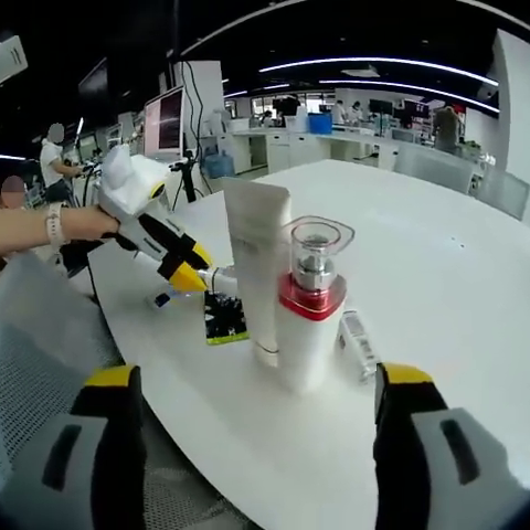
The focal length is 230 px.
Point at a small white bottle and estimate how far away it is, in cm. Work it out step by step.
Pixel: (311, 289)
Edges: (277, 301), (342, 310)
Apparent size = √((342 − 277)² + (310 − 301)²) = 66 px
Actual size ≈ 4.2 cm
Depth = focal length × actual size / apparent size = 230 × 4.2 / 66 = 14.6 cm
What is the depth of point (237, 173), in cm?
361.9
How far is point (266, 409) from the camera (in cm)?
19.3
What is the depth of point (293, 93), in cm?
452.4
